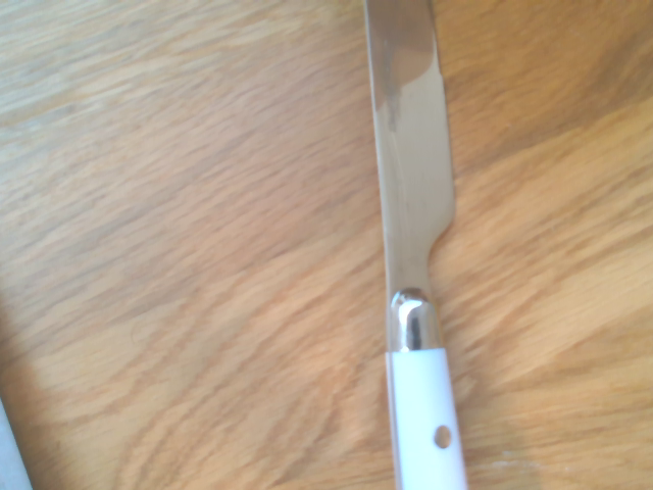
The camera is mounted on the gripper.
From where the picture was taken, the spot at pixel (243, 295) is about 16.0 centimeters away.
The distance from the camera to the spot at pixel (155, 203) is 16.2 centimeters.
The spot at pixel (247, 417) and the spot at pixel (155, 203) are 6.0 centimeters apart.
The depth of the spot at pixel (282, 43) is 16.9 centimeters.
The spot at pixel (255, 326) sits 15.9 centimeters from the camera.
Judging by eye, the spot at pixel (247, 210) is 16.3 centimeters from the camera.
